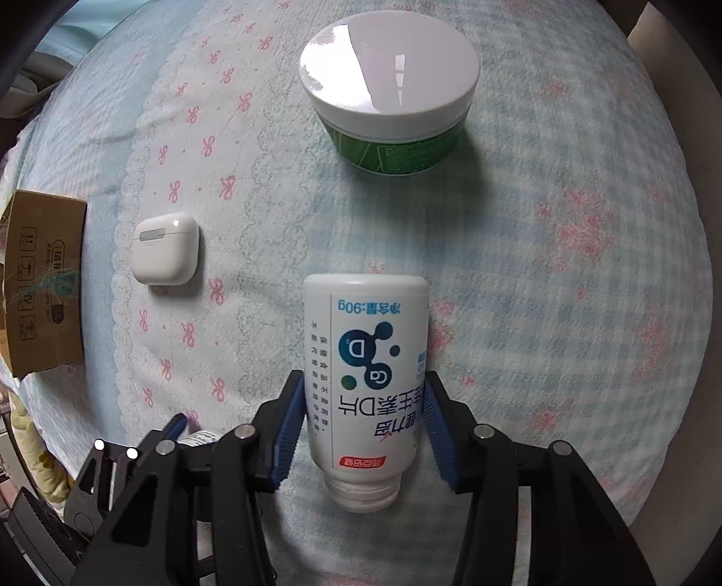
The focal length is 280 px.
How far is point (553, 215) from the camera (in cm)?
10.9
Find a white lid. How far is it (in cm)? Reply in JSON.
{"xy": [382, 74], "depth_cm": 7.0}
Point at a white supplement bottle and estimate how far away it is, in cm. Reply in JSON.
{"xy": [364, 324], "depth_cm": 8.7}
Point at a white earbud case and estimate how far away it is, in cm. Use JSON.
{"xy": [164, 255], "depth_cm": 12.9}
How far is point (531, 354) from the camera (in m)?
0.117
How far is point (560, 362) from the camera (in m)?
0.115
